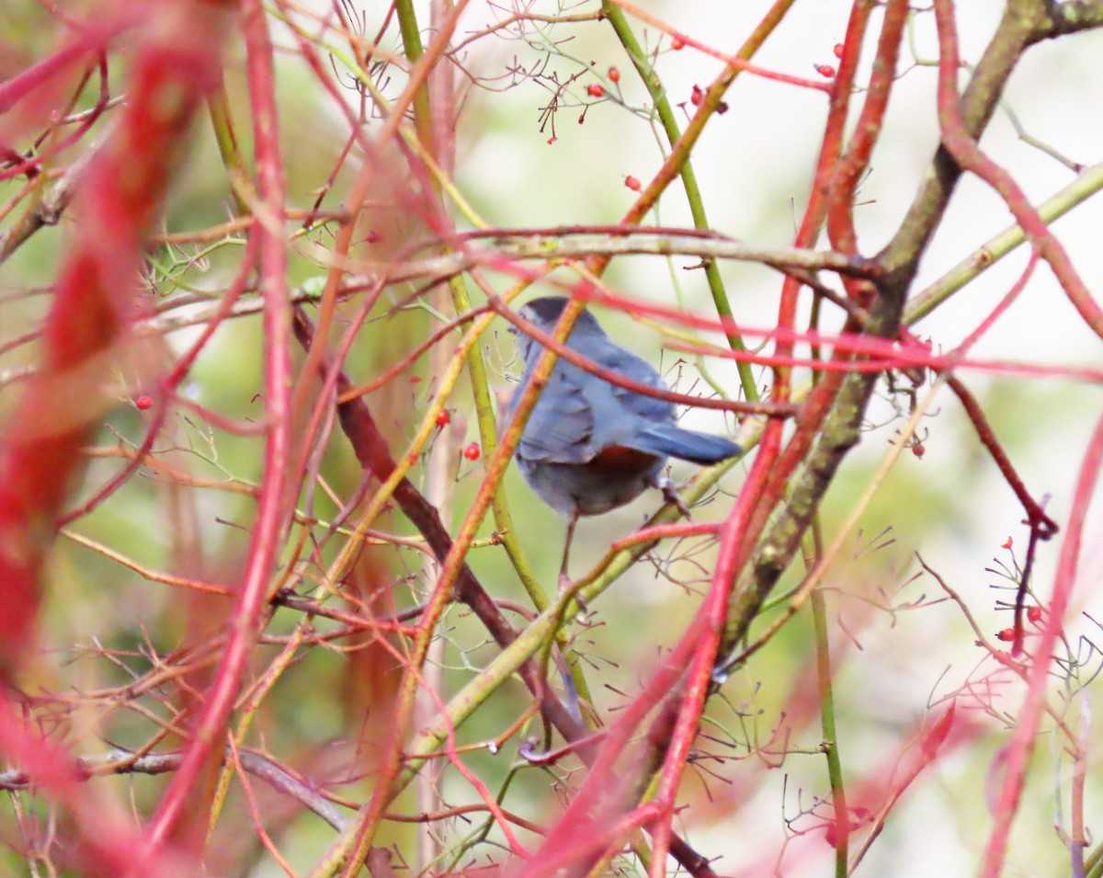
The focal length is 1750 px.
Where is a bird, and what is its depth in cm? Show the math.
Pixel: (597, 426)
Edge pixels: (534, 300), (633, 498)
Size in pixels = √((633 − 534)² + (498 − 300)²) = 221 px
True size ≈ 9.3 cm
Distance from the camera = focal length × true size / size in pixels = 1750 × 9.3 / 221 = 73.6 cm
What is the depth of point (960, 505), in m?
0.86
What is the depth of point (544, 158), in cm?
92.2
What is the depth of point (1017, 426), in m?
0.86
